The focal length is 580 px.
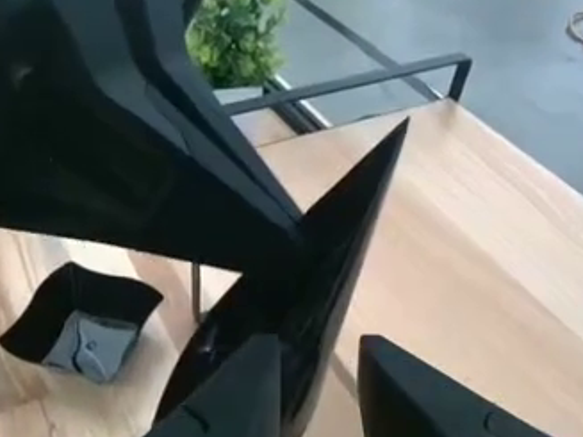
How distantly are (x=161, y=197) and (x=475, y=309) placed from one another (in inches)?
7.84

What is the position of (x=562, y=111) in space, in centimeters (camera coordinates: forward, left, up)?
(280.0, -125.7, 49.3)

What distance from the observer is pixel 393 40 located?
3.215 m

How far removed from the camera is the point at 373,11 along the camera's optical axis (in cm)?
347.9

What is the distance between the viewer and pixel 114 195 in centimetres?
11.7

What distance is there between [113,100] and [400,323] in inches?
7.39

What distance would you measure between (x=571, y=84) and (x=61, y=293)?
311.1 cm

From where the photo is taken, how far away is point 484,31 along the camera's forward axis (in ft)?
11.193

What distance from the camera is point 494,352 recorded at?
0.837ft

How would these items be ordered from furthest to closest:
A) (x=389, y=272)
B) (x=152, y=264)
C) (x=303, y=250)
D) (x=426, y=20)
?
(x=426, y=20)
(x=152, y=264)
(x=389, y=272)
(x=303, y=250)

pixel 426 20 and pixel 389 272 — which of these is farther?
pixel 426 20

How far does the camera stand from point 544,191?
0.350 meters

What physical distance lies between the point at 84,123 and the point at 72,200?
0.017 metres

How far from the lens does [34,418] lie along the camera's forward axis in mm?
365

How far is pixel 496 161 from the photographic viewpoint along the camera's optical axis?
37.1 cm

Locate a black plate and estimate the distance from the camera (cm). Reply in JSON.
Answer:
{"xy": [339, 247], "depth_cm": 11.5}

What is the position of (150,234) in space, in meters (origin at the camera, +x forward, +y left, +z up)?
(0.120, 0.030, -0.003)

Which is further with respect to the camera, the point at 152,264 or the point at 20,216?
the point at 152,264
